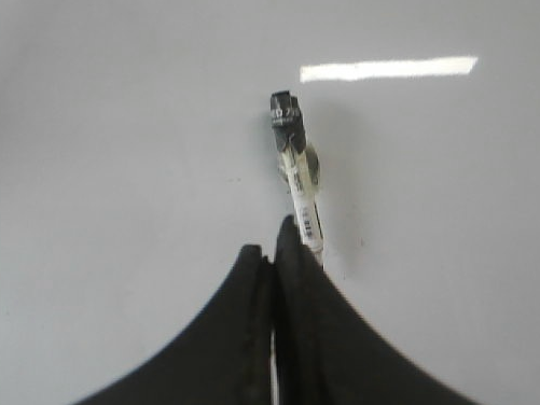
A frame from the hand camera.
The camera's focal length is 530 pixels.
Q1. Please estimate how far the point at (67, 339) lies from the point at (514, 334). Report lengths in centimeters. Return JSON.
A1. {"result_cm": 33.2}

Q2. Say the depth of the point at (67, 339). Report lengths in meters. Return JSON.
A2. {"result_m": 0.407}

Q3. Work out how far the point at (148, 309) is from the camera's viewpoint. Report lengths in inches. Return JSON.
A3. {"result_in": 15.9}

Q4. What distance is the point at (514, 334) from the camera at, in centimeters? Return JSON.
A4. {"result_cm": 40.2}

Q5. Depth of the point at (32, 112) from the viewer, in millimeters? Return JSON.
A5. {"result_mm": 380}

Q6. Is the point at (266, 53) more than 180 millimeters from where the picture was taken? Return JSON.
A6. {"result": true}

